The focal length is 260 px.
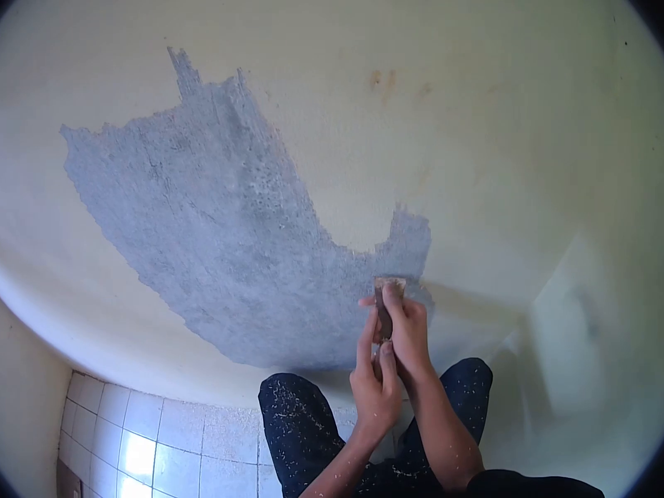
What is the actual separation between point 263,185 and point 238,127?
0.072 m

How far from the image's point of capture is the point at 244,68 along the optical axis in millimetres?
180

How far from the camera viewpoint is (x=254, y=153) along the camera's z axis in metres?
0.242

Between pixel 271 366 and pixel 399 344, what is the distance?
450mm

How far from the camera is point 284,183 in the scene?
270 mm

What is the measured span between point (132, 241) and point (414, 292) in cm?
46.9

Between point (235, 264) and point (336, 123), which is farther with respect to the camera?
point (235, 264)

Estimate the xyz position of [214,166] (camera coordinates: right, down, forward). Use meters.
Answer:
(-0.127, -0.090, 0.248)

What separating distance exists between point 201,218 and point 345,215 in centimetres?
18.1

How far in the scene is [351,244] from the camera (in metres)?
0.337

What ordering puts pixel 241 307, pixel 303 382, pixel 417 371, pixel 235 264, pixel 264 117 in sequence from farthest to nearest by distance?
pixel 303 382 > pixel 241 307 > pixel 235 264 > pixel 417 371 > pixel 264 117

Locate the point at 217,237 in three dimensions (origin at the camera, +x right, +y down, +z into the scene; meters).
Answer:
(-0.151, -0.015, 0.315)

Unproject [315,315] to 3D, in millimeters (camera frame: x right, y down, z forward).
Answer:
(-29, 119, 451)

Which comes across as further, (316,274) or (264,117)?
(316,274)

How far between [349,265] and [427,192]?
0.150 meters

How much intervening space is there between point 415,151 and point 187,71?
24.7cm

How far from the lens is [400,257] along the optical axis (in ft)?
1.180

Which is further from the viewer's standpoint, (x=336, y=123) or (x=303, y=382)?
(x=303, y=382)

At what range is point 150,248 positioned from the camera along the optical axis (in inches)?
12.53

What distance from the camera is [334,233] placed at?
322mm

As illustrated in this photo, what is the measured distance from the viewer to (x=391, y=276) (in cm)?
37.8

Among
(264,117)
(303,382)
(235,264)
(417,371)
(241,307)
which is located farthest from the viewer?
(303,382)

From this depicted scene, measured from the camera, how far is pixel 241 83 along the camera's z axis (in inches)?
7.51
